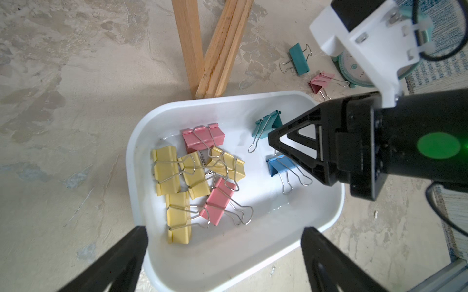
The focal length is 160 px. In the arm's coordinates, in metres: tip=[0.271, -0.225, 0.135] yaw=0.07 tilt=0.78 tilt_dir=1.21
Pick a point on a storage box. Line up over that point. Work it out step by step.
Storage box: pixel (253, 240)
Spot straight below the gripper: (190, 207)
Offset right in the picture ~ 0.074 m
Offset up in the picture ~ -0.036 m
Picture right, in the arm's axes = (cos(yaw), sin(yaw)) = (cos(0.07), sin(0.07)) = (0.998, 0.070)
Picture up, in the arm's axes = (-sin(yaw), cos(yaw)) = (-0.070, 0.998)
Move = offset right * picture right + offset up * picture up = 0.074 * (0.998, 0.070) + (-0.036) * (-0.070, 0.998) = (0.076, -0.031) m
Goal = tip + move = (0.271, -0.225) + (0.076, -0.031) = (0.347, -0.256) m
Distance to move = sqrt(0.076**2 + (-0.031)**2) = 0.082 m
Lined up before moving (within 0.02 m)? 0.082 >= 0.02, so no
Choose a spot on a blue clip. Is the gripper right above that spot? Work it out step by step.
Blue clip: pixel (274, 166)
Spot straight below the gripper: (190, 207)
Offset right in the picture ~ 0.120 m
Offset up in the picture ~ 0.049 m
Picture right, in the arm's axes = (cos(yaw), sin(yaw)) = (cos(0.07), sin(0.07)) = (0.998, 0.070)
Picture up, in the arm's axes = (-sin(yaw), cos(yaw)) = (-0.070, 0.998)
Move = offset right * picture right + offset up * picture up = 0.120 * (0.998, 0.070) + 0.049 * (-0.070, 0.998) = (0.116, 0.057) m
Goal = tip + move = (0.271, -0.225) + (0.116, 0.057) = (0.387, -0.168) m
Distance to move = sqrt(0.116**2 + 0.057**2) = 0.129 m
Lined up (within 0.02 m)? 0.129 >= 0.02, so no
